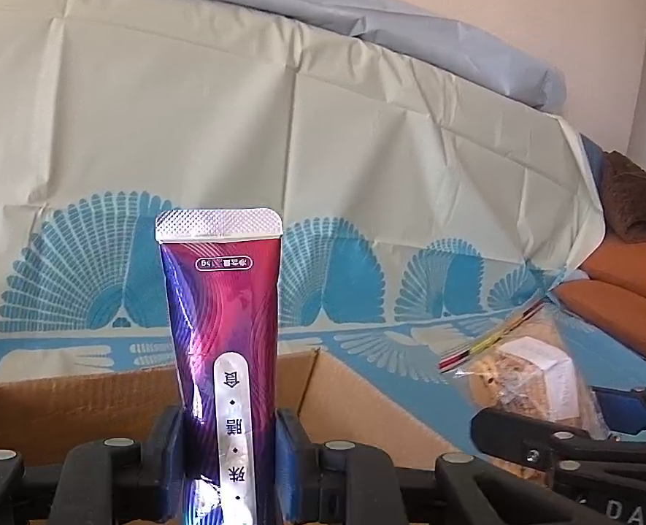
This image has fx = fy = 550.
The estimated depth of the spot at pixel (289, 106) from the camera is 70.6 centimeters.
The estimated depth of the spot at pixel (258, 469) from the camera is 13.3 centimeters.
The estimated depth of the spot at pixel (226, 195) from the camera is 65.5 centimeters.
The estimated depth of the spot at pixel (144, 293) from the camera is 58.9 centimeters.
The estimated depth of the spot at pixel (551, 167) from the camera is 118.7 centimeters.
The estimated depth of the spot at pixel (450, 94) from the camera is 93.4 centimeters.
